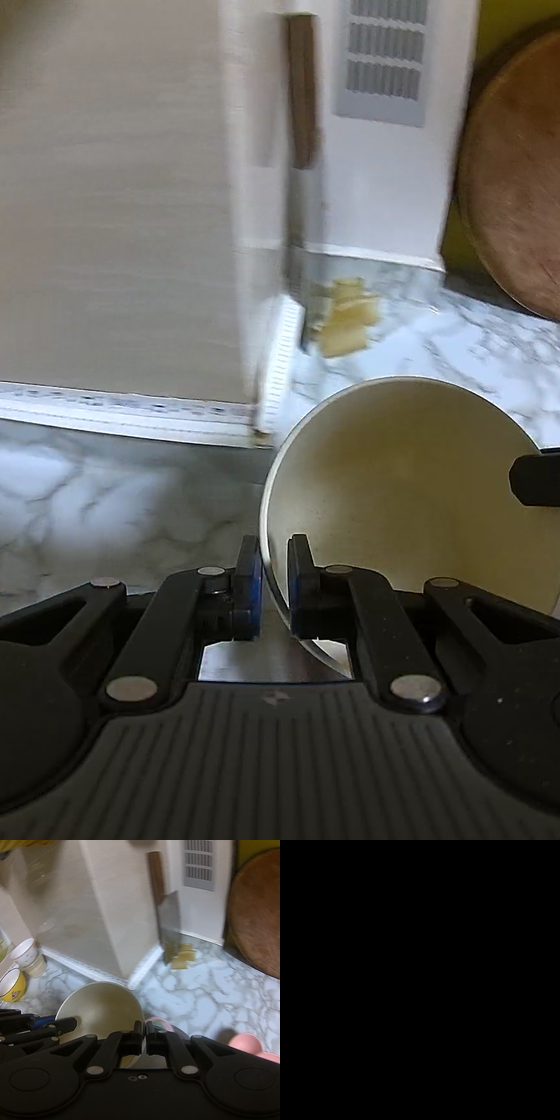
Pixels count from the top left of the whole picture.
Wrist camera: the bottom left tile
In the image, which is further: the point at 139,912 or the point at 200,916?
the point at 200,916

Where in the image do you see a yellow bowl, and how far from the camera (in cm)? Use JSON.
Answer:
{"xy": [12, 988], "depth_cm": 39.7}

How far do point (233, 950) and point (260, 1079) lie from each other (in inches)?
19.93

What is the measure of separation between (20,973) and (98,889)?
440mm

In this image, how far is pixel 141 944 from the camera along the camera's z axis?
0.343 metres

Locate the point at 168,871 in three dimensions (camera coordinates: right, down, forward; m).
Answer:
(0.067, -0.263, 0.319)

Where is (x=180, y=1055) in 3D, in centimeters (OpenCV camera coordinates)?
(1.9, 3.5, 6.7)

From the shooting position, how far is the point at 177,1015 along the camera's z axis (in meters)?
0.349

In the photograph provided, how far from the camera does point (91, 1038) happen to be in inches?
3.41

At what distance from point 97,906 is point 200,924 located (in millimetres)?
299

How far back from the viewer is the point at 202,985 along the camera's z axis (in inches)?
15.34

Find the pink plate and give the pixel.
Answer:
(271, 1057)

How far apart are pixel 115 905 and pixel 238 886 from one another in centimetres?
26.2

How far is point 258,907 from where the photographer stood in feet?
0.851

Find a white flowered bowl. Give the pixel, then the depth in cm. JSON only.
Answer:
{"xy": [26, 954], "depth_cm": 42.6}

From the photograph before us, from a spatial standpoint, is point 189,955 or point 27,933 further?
point 27,933

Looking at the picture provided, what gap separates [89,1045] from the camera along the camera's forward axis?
7.9 cm

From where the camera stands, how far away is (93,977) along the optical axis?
38.6cm

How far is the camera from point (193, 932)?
0.432 m

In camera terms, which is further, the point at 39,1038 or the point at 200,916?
the point at 200,916

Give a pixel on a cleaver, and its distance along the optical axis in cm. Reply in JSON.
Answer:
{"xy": [168, 926], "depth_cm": 37.5}
